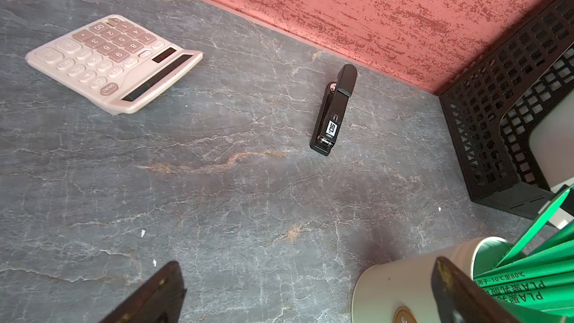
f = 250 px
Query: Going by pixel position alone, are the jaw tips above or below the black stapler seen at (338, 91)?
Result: The jaw tips appear below the black stapler seen at (338, 91) in the frame.
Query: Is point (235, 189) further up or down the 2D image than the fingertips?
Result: In the 2D image, point (235, 189) appears further up.
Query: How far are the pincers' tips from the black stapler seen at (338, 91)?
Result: My estimate: 12.7 inches.
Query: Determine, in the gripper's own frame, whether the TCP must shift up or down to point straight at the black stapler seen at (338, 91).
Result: Move down.
